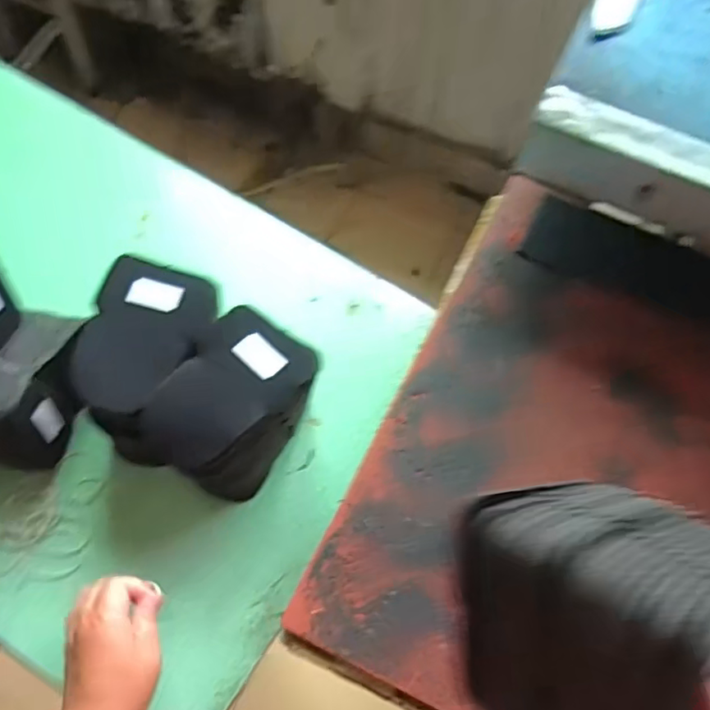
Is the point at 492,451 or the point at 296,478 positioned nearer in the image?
the point at 492,451

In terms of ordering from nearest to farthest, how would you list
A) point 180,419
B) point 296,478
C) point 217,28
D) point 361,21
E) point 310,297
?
point 180,419 < point 296,478 < point 310,297 < point 361,21 < point 217,28

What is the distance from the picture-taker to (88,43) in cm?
163.5

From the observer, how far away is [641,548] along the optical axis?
0.272 m

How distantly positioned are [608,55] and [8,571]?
69.6 centimetres

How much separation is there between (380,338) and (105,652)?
40.8cm

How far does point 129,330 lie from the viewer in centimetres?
50.5

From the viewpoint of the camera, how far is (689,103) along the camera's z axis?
55.5 centimetres

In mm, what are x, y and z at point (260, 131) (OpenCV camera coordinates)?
(-263, -566, 1721)

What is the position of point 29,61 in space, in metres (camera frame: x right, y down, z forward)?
(-0.839, -0.719, 1.628)

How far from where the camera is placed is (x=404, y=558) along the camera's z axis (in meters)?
0.473

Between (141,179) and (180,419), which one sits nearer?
(180,419)

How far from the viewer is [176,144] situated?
1759 millimetres

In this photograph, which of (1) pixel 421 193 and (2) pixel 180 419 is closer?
(2) pixel 180 419

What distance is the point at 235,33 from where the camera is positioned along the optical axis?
1614mm

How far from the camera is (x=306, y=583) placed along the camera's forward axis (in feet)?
1.498

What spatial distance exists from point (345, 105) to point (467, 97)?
366 millimetres

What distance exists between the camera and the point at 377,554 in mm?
471

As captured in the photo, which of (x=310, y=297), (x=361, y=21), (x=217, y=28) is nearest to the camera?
(x=310, y=297)

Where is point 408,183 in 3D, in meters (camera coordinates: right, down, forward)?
(0.125, -0.412, 1.666)

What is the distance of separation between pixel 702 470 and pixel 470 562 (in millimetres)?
312

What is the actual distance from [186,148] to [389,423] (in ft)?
4.808

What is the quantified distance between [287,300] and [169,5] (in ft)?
4.208
